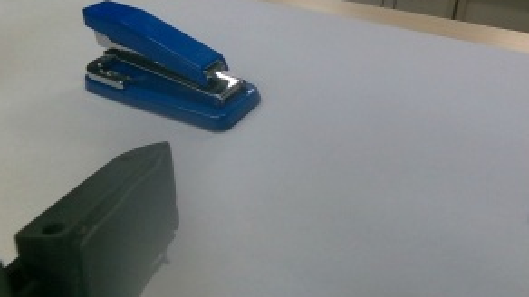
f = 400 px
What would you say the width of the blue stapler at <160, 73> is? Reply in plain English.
It's about 2.3 inches across.
